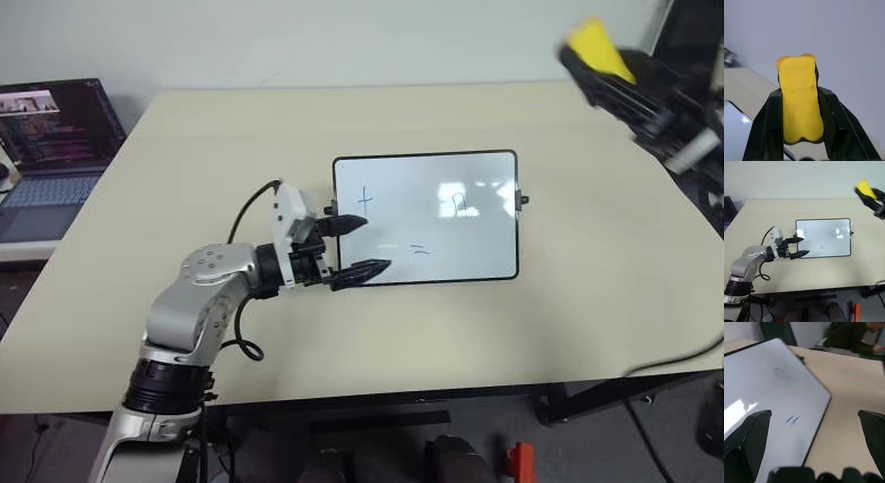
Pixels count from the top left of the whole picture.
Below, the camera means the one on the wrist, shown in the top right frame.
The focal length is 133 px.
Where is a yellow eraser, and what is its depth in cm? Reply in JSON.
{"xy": [800, 101], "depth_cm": 8.6}
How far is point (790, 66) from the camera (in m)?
0.10
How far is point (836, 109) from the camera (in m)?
0.07
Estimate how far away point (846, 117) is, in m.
0.07
